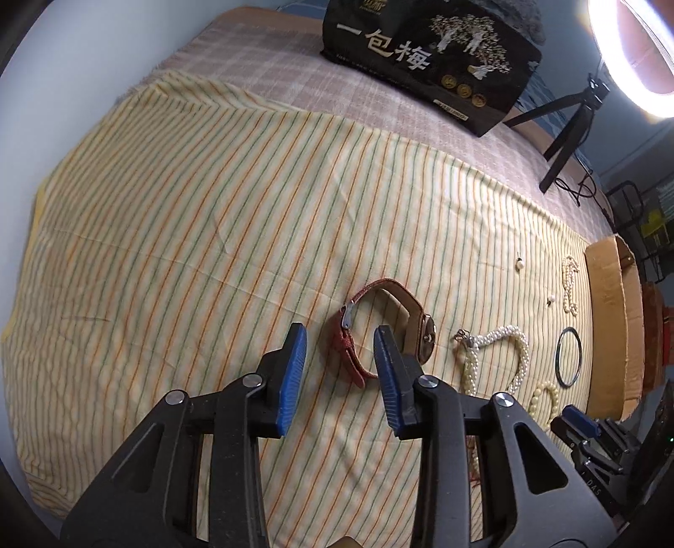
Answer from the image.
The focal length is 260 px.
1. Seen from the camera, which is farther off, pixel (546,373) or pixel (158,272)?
pixel (546,373)
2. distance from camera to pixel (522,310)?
19.3 cm
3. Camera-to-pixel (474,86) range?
20.7 cm
